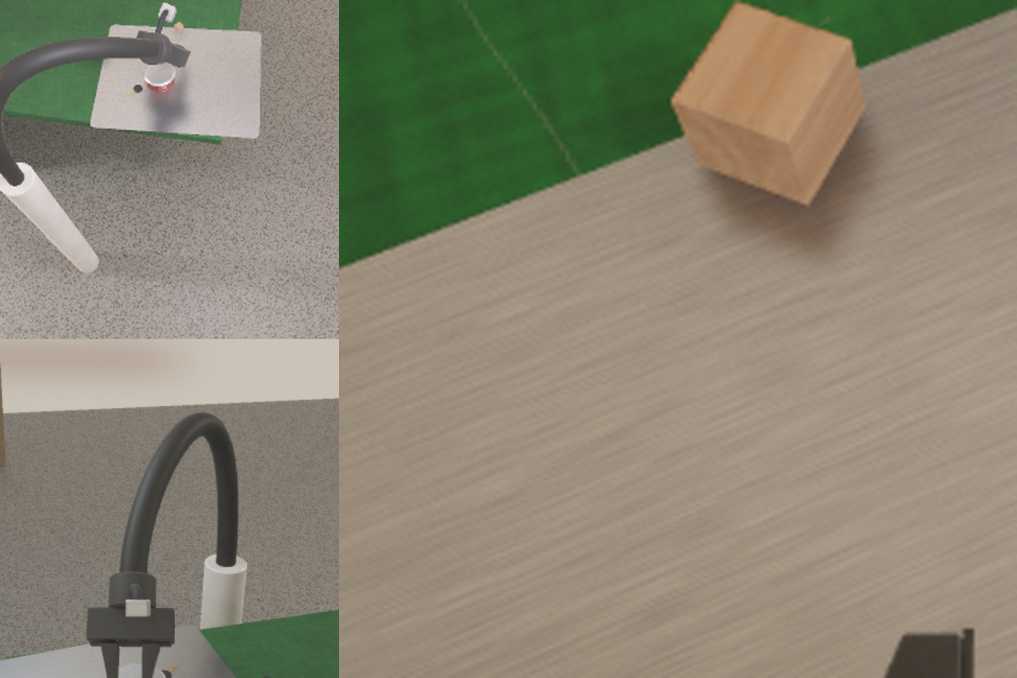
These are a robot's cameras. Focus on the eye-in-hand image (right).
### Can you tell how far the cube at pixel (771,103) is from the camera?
The depth is 19.9 centimetres.

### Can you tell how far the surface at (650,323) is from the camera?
The depth is 21.2 centimetres.

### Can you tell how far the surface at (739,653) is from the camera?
The depth is 18.8 centimetres.

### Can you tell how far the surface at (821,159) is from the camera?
The depth is 21.0 centimetres.

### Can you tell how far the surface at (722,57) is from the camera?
The depth is 20.5 centimetres.

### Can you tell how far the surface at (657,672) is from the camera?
The depth is 19.0 centimetres.

